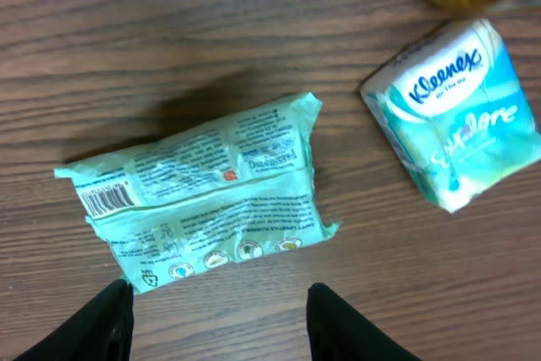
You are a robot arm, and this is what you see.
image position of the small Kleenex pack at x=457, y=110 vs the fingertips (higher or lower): Higher
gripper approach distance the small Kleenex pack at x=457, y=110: 0.067 meters
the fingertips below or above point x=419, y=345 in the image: Above
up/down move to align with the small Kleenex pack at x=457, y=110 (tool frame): Up: 0.040 meters
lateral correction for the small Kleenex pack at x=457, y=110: Right
